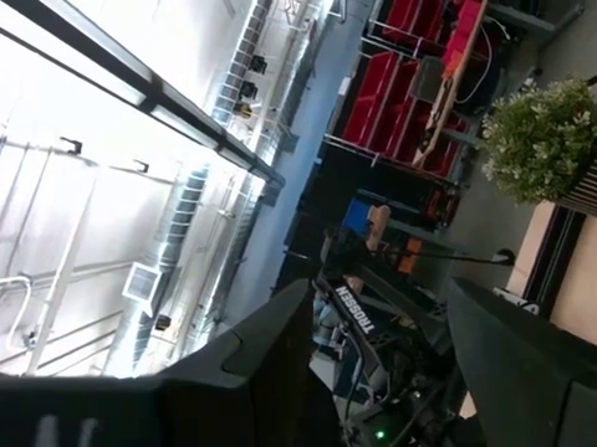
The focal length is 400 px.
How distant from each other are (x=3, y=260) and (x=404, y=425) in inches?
116.88

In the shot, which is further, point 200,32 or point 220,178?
point 220,178

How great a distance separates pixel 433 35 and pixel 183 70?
2.628 metres

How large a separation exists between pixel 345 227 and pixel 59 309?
336.4cm

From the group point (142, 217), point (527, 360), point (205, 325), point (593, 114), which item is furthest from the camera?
point (205, 325)

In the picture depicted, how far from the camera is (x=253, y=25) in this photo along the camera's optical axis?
13.605 feet

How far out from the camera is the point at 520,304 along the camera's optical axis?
0.658 metres

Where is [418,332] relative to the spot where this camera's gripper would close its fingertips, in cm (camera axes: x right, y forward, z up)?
(18.4, 56.1, -16.8)

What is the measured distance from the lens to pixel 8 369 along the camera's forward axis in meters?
3.064

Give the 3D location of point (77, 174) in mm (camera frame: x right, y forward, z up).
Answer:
(-1569, 3034, 352)

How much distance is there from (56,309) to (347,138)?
318.3 cm

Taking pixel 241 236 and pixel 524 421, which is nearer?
pixel 524 421

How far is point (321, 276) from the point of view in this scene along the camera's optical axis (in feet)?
2.279

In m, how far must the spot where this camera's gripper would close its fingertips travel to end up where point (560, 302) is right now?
0.641

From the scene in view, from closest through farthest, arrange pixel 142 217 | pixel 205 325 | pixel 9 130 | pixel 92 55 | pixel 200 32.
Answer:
pixel 92 55 < pixel 9 130 < pixel 200 32 < pixel 142 217 < pixel 205 325

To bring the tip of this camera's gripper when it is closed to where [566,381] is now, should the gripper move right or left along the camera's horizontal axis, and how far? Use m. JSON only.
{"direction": "right", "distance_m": 0.017}

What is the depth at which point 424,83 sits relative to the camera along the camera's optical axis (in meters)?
3.483

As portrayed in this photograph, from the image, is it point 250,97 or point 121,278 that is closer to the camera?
point 121,278

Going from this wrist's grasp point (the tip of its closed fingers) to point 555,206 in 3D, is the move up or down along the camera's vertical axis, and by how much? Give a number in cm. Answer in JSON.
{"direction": "up", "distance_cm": 5.0}

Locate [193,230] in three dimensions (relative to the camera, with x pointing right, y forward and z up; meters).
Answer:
(-1.130, 4.514, -0.075)

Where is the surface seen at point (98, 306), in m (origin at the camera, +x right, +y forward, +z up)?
(-1.821, 3.870, -0.761)

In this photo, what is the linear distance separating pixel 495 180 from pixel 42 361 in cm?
385.2

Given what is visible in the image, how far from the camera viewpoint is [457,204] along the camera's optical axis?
169.53 inches

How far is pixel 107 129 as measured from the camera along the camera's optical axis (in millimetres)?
3138

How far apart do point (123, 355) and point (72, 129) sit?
7.664 feet

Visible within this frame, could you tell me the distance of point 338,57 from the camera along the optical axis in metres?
4.814

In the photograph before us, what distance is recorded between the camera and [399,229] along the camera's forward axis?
279.0 cm
